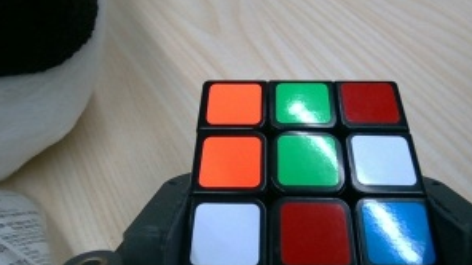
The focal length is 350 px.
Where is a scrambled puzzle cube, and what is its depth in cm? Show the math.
Pixel: (310, 246)
Edges: (192, 201), (424, 201)
Apparent size = 424 - 192 = 232 px
Actual size ≈ 4.8 cm
Depth = focal length × actual size / apparent size = 350 × 4.8 / 232 = 7.2 cm
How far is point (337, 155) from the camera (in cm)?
7.6
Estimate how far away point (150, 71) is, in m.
0.179
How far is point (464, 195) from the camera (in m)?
0.148
